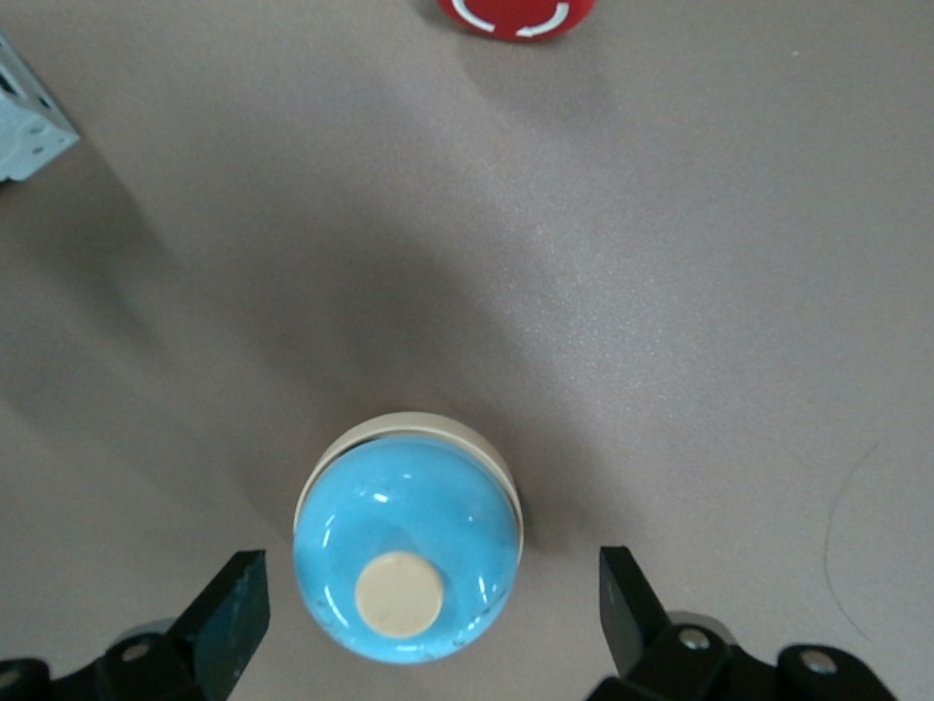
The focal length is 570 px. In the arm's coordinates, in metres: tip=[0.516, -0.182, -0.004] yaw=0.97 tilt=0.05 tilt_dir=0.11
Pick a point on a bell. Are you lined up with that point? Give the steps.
Bell: at (407, 538)
Spot straight below the gripper: (433, 558)
Offset right in the picture ≈ -0.004 m
Offset up in the picture ≈ 0.024 m
Picture right, in the arm's axes = (cos(yaw), sin(yaw)) = (cos(0.97), sin(0.97)) = (0.565, 0.825)
Picture up, in the arm's axes = (-sin(yaw), cos(yaw)) = (-0.825, 0.565)
Move = offset right × picture right + offset up × picture up = -0.004 × (0.565, 0.825) + 0.024 × (-0.825, 0.565) = (-0.022, 0.010) m
Goal = tip + move = (0.516, -0.182) + (-0.022, 0.010) = (0.494, -0.172) m
Distance to move = √((-0.022)² + 0.010²) = 0.024 m
Lined up (within 0.02 m)? 0.024 ≥ 0.02, so no
